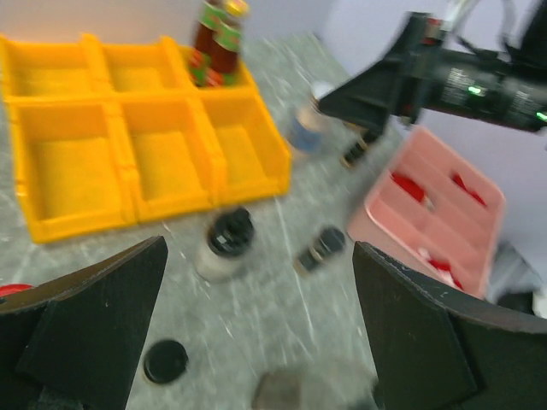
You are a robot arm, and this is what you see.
Measure the sideways offset of the orange compartment tray at <122, 144> from the jaws. In inches, please.
Left: 7.8 inches
how far ahead of the gripper tips is the orange compartment tray at <122, 144> along its axis
In inches, please.
10.3 inches
